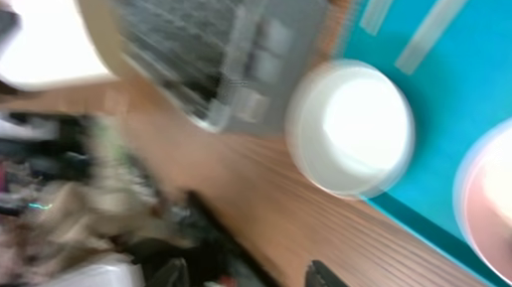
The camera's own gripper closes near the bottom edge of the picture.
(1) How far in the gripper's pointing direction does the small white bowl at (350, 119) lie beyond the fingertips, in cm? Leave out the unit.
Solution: 24.6
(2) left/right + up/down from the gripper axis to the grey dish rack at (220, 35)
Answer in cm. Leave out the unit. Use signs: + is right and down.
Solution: -3.7, -4.2
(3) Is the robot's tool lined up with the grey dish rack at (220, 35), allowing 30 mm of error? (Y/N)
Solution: N
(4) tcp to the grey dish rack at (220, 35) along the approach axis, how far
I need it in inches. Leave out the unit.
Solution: 15.9
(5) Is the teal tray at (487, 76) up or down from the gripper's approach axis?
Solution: up
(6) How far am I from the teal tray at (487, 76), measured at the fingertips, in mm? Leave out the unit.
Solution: 260
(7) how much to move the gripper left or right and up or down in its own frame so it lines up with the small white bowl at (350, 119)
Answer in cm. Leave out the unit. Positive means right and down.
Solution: 10.7, 3.0
